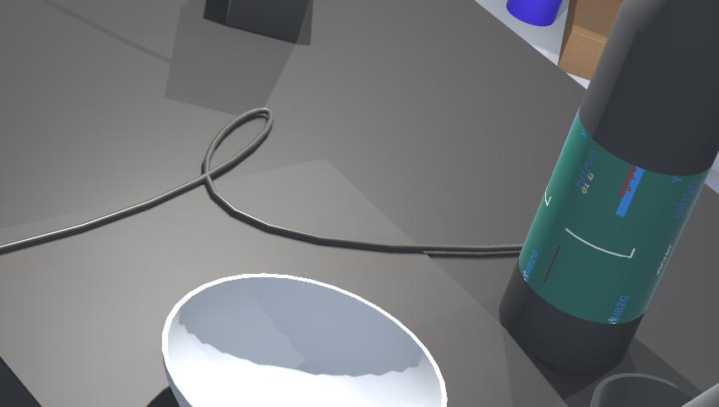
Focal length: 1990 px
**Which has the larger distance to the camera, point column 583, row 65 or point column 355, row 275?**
point column 583, row 65

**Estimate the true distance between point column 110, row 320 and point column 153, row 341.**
approx. 2.9 cm

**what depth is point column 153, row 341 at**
approx. 116.8 cm

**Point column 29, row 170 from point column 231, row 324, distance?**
approx. 19.7 cm

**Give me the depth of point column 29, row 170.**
approx. 127.7 cm

